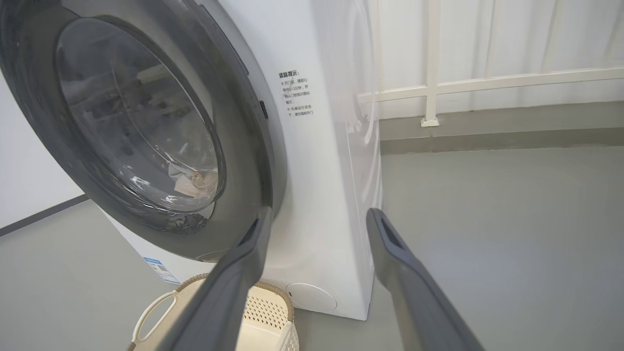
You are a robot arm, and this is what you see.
Tell me the distance between the camera and the white railing located at column 432, row 64.
Around 83.6 centimetres.
How do the spot at column 461, row 29 and the spot at column 505, row 111 compare, which is closer to the camera?
The spot at column 461, row 29.
The spot at column 310, row 158 vs the spot at column 362, row 38, which is nearer the lens?
The spot at column 310, row 158.
The spot at column 486, row 179 vs the spot at column 295, row 111: is the first one farther from the camera? (Y/N)
Y.
Would you say the spot at column 477, row 189 sits under 30 centimetres away from the camera? (Y/N)
N.
how far is it the spot at column 486, row 179 to the white railing located at column 432, row 64
Around 44.0 centimetres.
Length of the straight line joining the spot at column 295, row 111 and the spot at column 310, row 158?
Around 5.7 centimetres.
